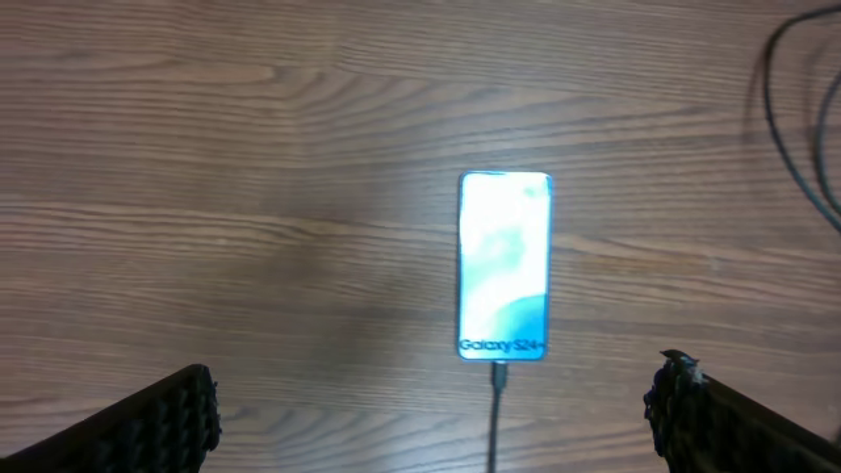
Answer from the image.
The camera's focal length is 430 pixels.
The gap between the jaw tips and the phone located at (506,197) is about 11 inches.
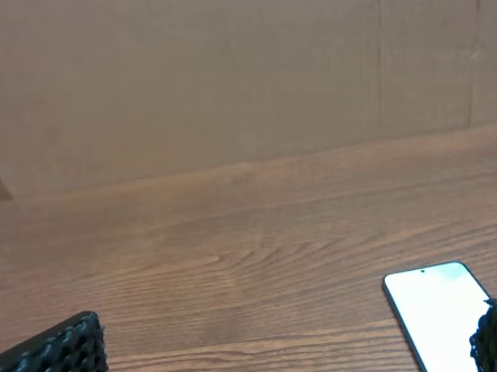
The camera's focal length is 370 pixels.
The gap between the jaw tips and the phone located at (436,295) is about 10 inches.
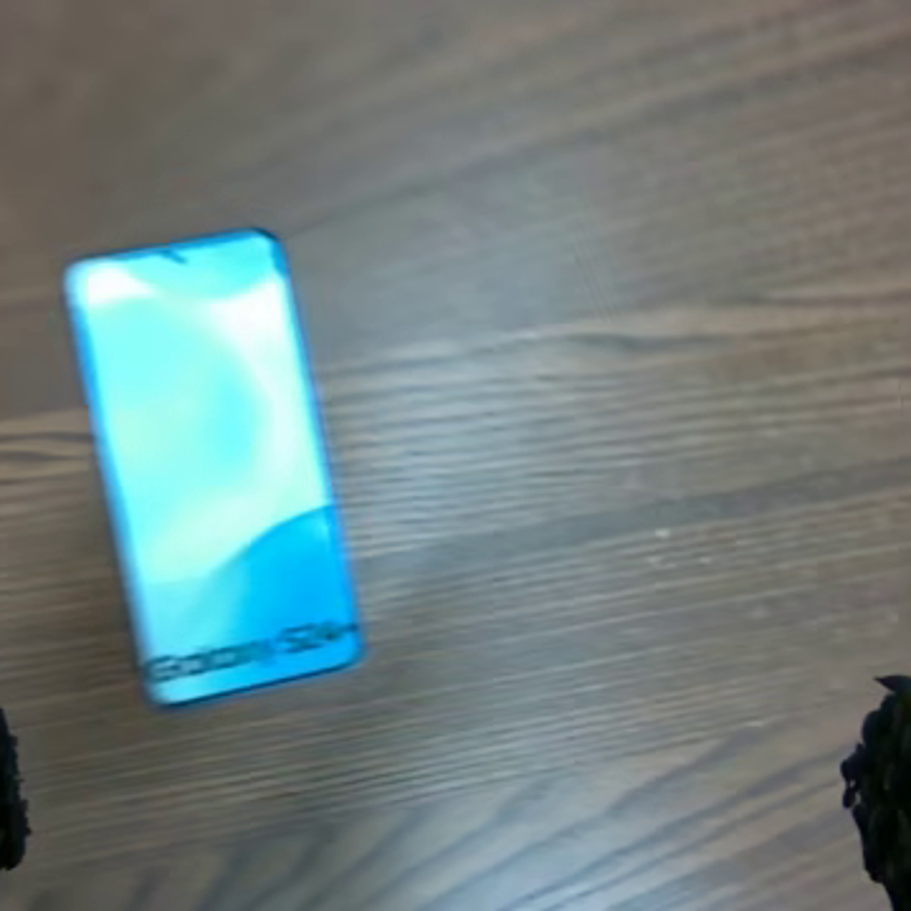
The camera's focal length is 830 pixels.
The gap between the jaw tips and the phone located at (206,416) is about 8 inches.
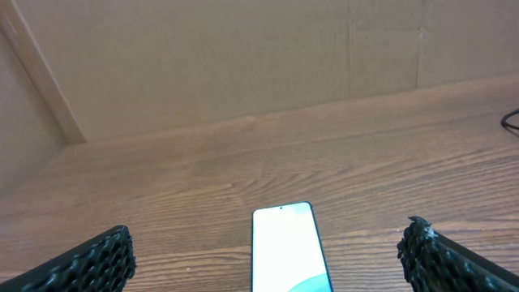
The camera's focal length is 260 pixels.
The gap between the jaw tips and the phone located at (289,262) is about 7 inches.
